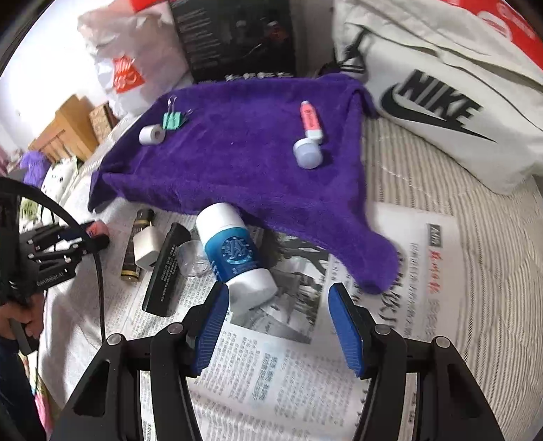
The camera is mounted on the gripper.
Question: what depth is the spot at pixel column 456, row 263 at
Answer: Roughly 12.5 cm.

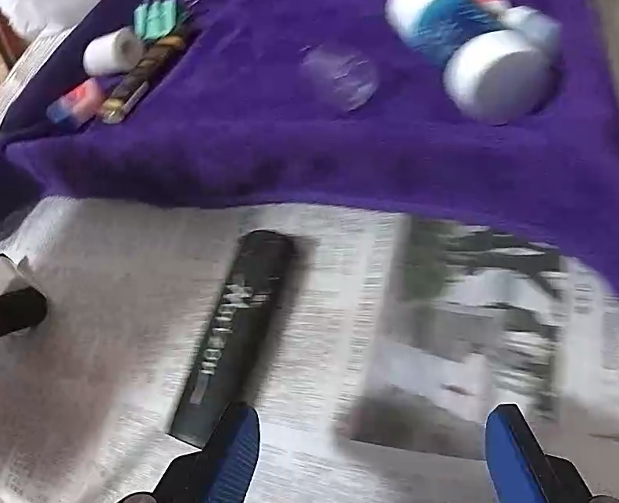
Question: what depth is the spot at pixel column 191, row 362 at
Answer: Roughly 16.9 cm.

